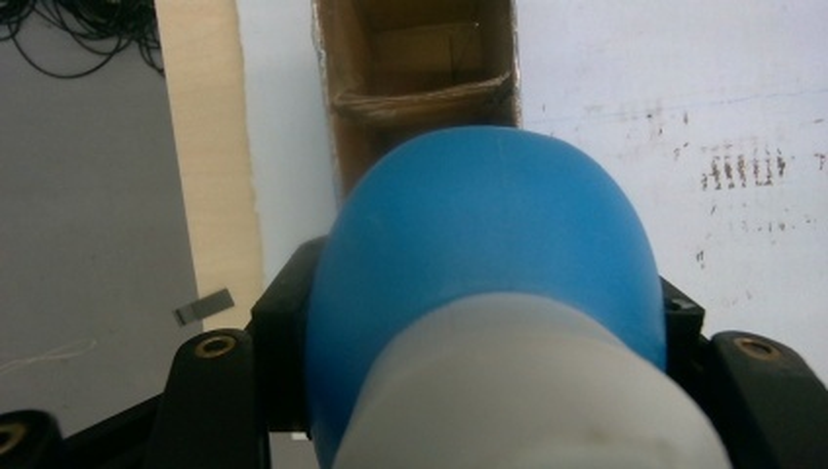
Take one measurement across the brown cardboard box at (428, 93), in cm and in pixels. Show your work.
Real size ≈ 10.4 cm
Edge pixels: (325, 98), (517, 90)
Apparent size = √((517 − 325)² + (98 − 90)²) = 192 px
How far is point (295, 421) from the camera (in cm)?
8.9
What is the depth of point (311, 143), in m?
0.407
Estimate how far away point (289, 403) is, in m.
0.088
